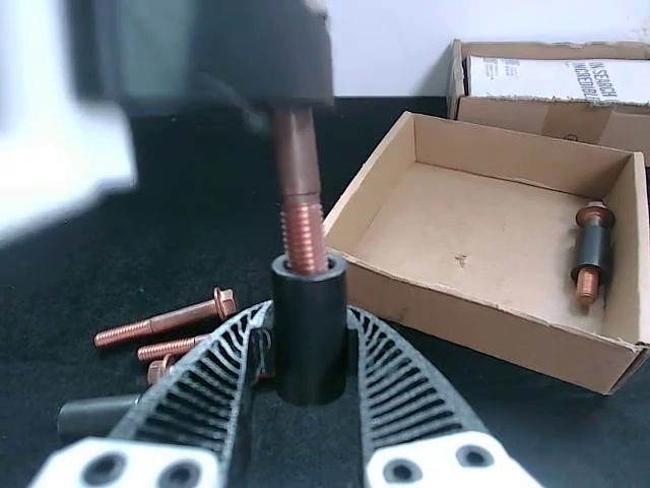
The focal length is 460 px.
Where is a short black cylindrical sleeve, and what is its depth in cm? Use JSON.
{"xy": [309, 330], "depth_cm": 11.0}
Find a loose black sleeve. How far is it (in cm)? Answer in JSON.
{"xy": [98, 416], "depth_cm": 21.0}
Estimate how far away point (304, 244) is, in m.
0.104
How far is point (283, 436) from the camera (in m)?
0.219
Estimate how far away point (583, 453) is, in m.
0.202
